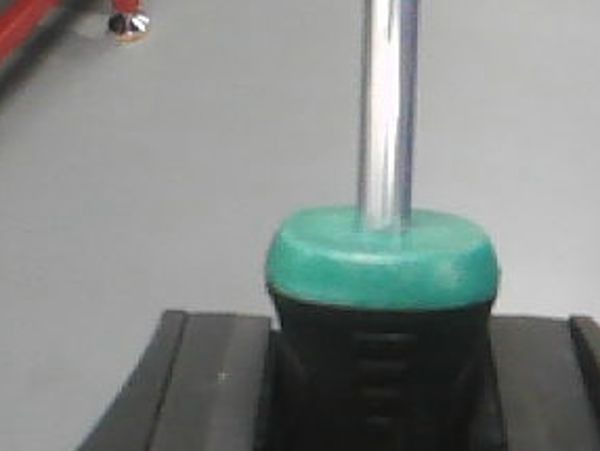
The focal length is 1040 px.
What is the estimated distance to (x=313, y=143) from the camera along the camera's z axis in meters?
1.729

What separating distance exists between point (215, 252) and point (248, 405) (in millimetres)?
1471

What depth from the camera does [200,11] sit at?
2009 millimetres

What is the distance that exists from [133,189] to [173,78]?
28.5 cm

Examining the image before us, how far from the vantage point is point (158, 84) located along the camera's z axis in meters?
1.855

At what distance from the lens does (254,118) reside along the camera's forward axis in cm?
178.2

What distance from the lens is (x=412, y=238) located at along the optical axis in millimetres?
112

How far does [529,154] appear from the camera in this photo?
1.691 metres

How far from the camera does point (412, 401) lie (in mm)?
108

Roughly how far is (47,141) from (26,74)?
195 mm

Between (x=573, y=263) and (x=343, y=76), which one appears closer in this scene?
(x=573, y=263)

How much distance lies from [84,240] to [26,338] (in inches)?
7.30

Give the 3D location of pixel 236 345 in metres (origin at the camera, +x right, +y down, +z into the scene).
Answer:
(-0.007, 0.013, 0.117)

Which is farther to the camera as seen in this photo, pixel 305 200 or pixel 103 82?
pixel 103 82

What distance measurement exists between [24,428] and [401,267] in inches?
53.25

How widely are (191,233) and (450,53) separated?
24.32 inches

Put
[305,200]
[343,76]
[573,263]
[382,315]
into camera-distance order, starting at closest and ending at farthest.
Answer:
[382,315]
[573,263]
[305,200]
[343,76]

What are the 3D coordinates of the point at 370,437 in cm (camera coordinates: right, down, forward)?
(0.7, 2.2, 10.9)

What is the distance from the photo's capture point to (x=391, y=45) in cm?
11.3

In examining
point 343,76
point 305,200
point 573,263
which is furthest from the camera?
point 343,76

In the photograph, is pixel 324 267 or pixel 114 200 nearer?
pixel 324 267

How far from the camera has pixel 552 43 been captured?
1898 millimetres

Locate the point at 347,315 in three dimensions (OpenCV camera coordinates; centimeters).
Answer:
(0.5, 0.9, 10.6)
